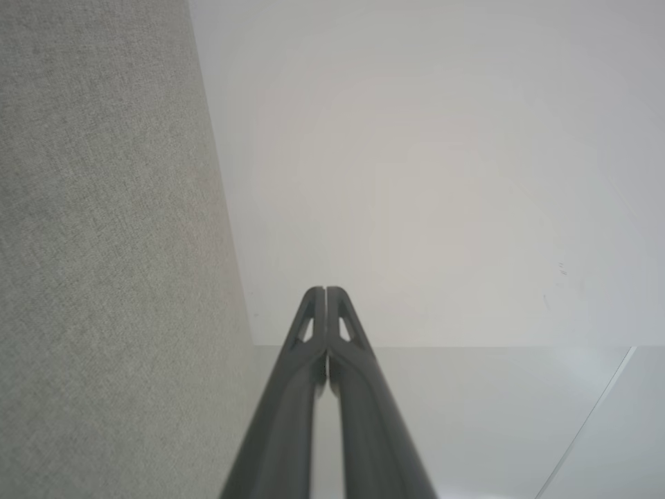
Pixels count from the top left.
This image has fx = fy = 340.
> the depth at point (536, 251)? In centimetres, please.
64.5
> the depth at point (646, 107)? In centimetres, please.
51.0
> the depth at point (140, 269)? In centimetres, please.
22.8
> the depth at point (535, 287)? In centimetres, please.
67.9
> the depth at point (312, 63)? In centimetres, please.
55.7
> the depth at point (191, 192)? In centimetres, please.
31.7
